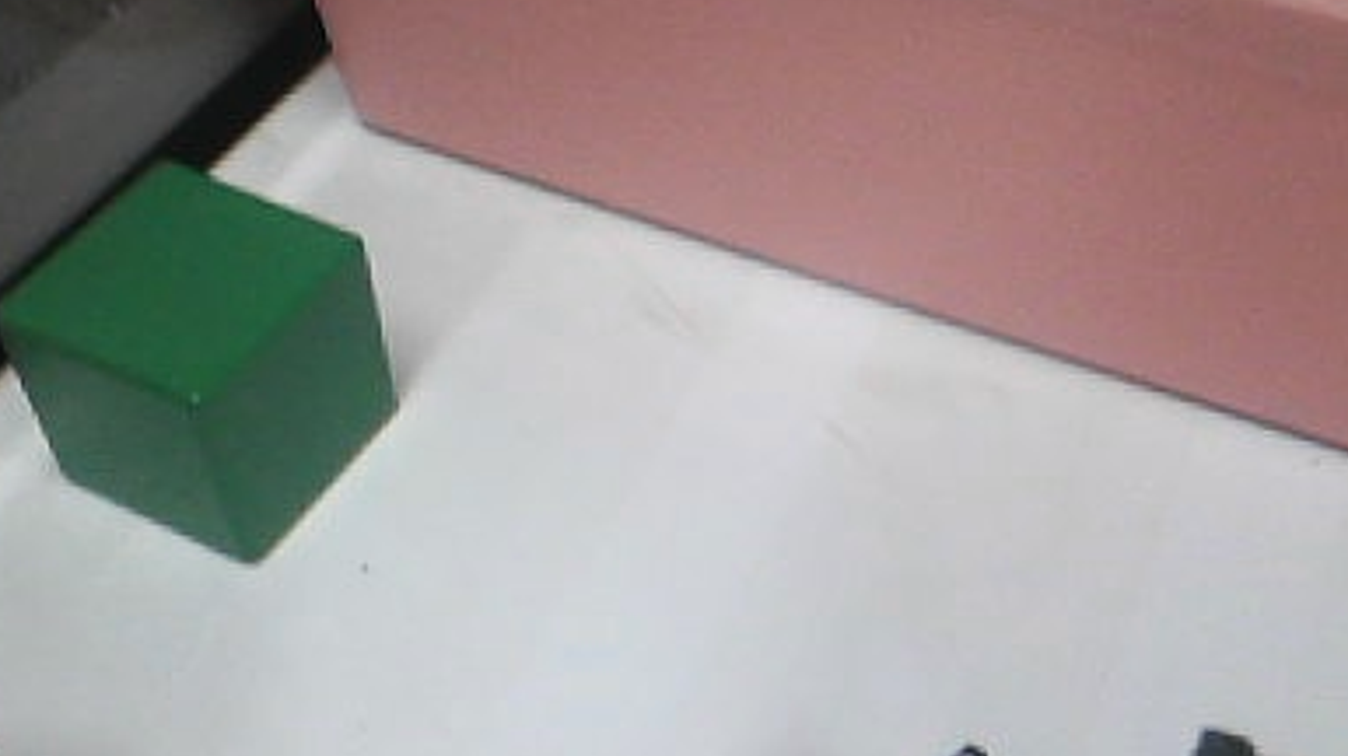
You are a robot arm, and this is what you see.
Q1. With the gripper opened to 6 inches, will the green cube at [194, 348] fit between the fingers?
A1. yes

